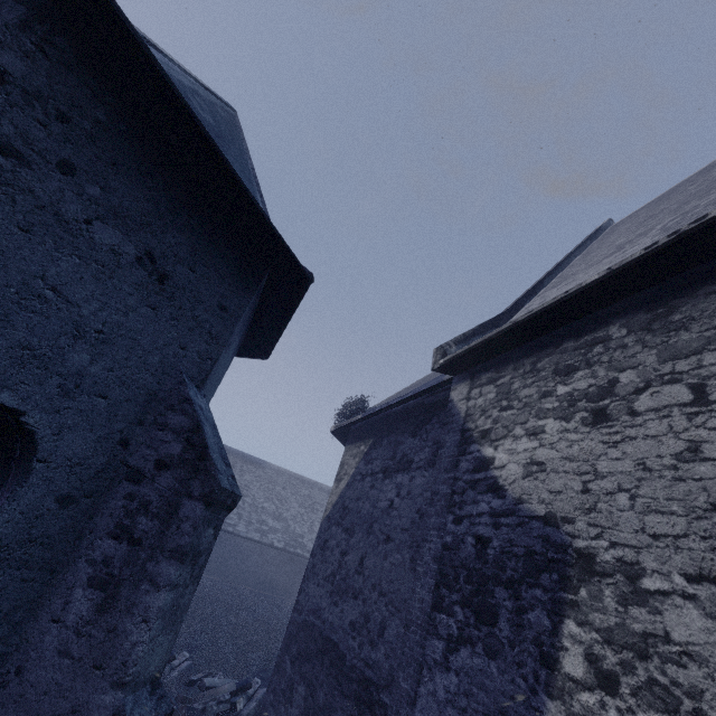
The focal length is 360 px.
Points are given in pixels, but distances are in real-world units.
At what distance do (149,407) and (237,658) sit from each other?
35.9 feet

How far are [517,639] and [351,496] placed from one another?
6.26 m

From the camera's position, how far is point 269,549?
26.3 metres

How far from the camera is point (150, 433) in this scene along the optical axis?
12.9 feet

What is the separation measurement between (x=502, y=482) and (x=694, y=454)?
5.90 ft

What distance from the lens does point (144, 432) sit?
12.9 feet

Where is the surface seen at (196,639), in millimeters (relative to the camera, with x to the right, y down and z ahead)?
(-5228, 9100, 11578)

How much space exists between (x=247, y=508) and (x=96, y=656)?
27538 millimetres

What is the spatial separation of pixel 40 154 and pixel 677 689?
6113 mm

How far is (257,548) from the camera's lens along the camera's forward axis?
85.3ft

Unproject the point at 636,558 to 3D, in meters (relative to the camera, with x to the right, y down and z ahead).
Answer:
(2.01, 1.45, 2.59)

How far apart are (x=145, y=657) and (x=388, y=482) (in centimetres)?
522

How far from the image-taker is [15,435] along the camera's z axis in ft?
10.4

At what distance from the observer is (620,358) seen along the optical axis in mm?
3418

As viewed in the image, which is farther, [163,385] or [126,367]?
[163,385]

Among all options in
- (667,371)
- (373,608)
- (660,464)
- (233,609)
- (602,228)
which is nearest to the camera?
(660,464)

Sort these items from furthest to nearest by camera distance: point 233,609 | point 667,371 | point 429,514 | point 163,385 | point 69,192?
point 233,609, point 429,514, point 163,385, point 69,192, point 667,371

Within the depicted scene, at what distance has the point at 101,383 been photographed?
362 cm

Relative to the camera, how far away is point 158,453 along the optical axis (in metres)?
3.82

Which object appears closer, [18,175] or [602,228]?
[18,175]

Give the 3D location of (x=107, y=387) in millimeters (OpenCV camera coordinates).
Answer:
(-2570, 305, 3680)

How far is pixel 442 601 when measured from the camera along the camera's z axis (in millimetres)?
4020

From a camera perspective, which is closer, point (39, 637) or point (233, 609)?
point (39, 637)
